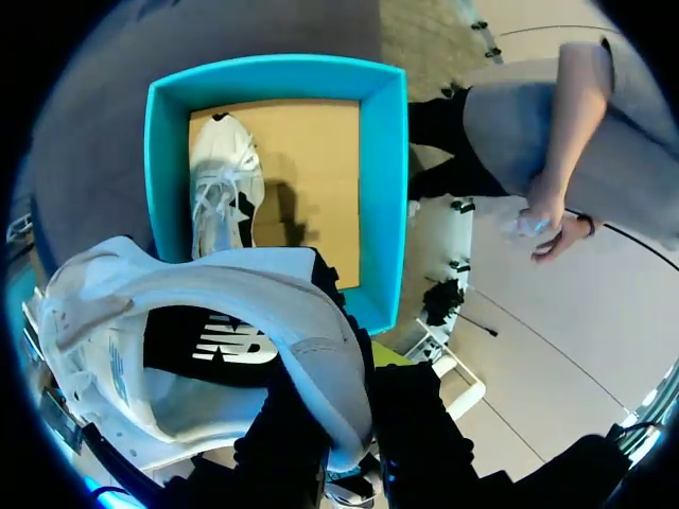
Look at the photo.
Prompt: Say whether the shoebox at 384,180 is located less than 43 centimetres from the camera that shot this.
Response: Yes

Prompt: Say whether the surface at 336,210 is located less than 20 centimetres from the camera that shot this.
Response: No

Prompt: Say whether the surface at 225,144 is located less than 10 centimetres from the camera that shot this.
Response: No

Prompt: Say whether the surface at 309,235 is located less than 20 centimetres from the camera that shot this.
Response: No

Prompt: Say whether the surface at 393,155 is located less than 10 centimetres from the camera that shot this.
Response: No

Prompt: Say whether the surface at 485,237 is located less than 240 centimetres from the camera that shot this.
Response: Yes

